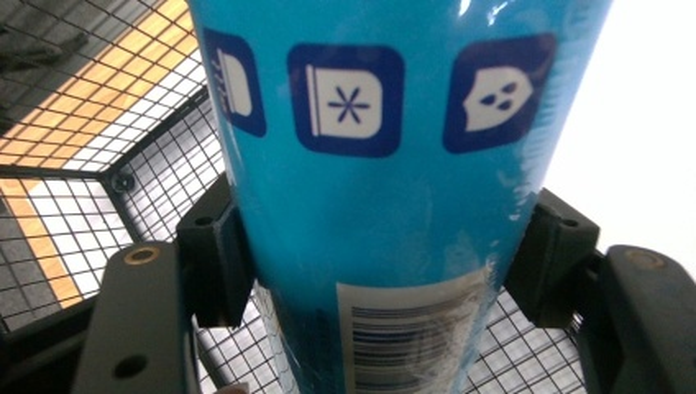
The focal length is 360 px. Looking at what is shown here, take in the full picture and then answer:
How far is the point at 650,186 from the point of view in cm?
18.9

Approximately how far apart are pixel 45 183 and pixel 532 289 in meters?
0.278

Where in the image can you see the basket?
(73, 238)

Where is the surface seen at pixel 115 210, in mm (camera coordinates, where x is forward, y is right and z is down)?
(251, -165, 10)

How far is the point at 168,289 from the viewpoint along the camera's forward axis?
0.063 meters

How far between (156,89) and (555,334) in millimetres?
283

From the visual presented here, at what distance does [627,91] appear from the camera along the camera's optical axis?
19.0 centimetres

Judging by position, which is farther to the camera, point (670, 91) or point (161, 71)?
point (161, 71)

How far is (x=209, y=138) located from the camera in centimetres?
24.1

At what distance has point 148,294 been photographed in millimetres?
61

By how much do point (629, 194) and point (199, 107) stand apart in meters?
0.261

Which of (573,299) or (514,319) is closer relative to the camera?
(573,299)

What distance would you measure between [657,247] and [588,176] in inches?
2.01

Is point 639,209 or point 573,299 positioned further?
point 639,209

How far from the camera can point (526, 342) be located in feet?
0.658

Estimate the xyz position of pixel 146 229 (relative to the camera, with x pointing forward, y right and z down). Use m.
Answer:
(0.250, -0.142, 0.022)

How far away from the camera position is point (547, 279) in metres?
0.078

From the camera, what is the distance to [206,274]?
0.076 m
